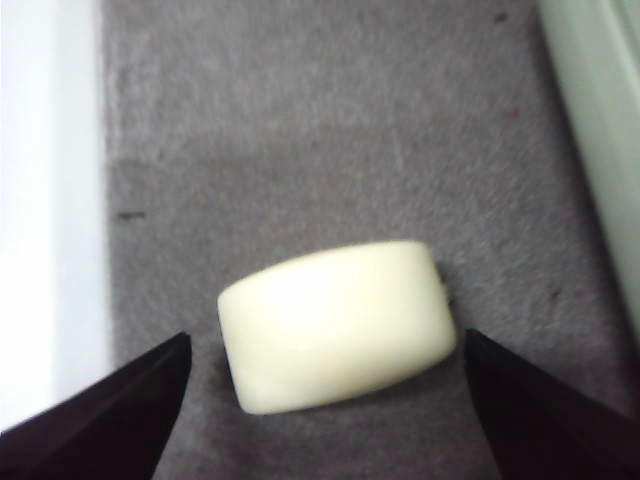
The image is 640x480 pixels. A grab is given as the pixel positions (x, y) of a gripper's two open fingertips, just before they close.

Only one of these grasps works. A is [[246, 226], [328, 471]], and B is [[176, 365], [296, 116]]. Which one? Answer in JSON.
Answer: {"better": "A", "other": "slips"}

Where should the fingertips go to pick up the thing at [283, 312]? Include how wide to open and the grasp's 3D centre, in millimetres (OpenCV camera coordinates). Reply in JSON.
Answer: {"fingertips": [[311, 230], [358, 432]], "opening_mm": 58, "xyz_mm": [2, 25, 129]}

